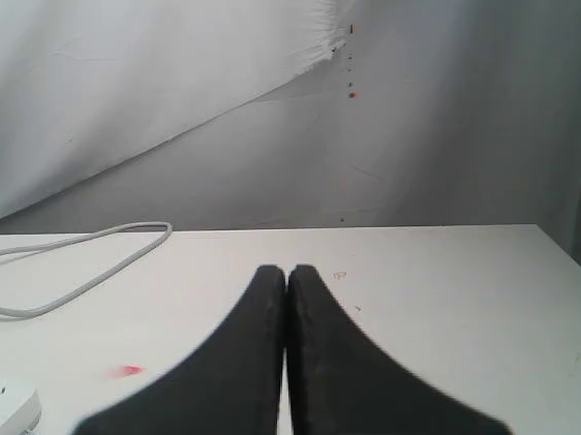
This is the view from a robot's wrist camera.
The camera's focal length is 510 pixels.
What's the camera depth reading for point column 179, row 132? About 0.900 metres.
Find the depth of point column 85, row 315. About 0.534 metres.
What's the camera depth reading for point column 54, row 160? About 0.907 metres.
